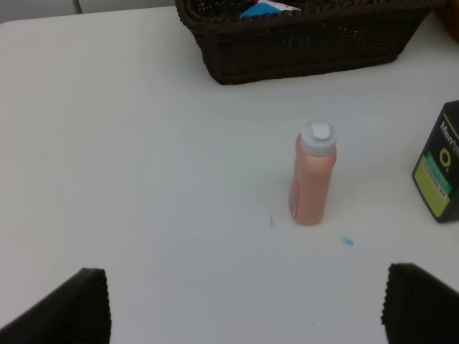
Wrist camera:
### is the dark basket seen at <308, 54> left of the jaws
no

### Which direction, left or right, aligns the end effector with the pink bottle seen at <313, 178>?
right

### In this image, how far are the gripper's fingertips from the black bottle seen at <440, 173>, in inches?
12.8 inches

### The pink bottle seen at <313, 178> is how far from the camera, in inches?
14.3 inches

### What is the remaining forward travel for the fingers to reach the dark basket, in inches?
16.8 inches

